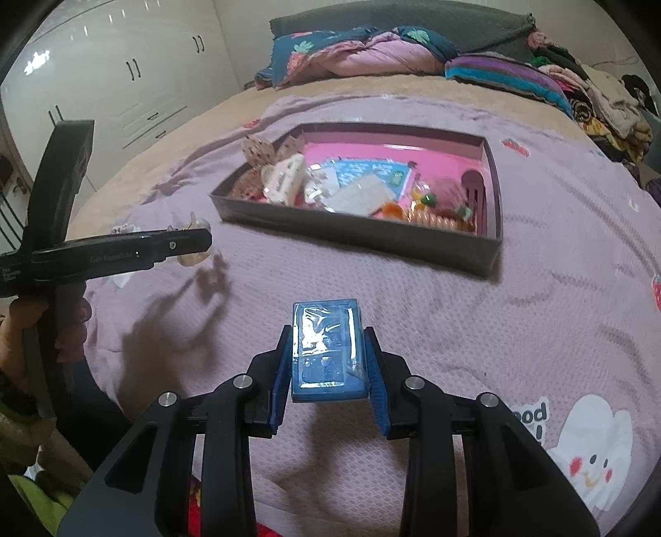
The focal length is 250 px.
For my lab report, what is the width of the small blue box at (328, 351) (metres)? Roughly 0.029 m.
